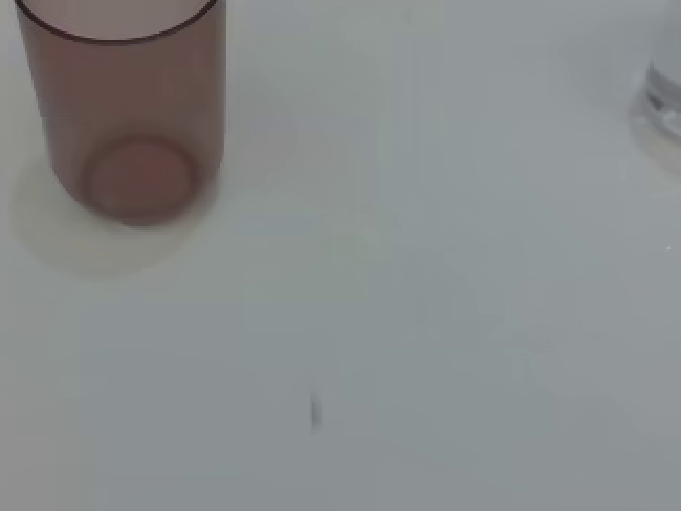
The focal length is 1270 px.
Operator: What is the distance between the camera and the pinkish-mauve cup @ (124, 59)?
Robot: 0.373 m or so.
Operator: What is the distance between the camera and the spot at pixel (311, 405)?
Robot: 0.393 m or so.
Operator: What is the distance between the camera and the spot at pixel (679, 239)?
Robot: 0.446 m or so.
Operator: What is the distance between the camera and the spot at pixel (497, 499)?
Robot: 0.376 m or so.
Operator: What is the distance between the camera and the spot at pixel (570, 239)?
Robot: 0.443 m or so.
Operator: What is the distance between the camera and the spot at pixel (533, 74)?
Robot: 0.498 m or so.
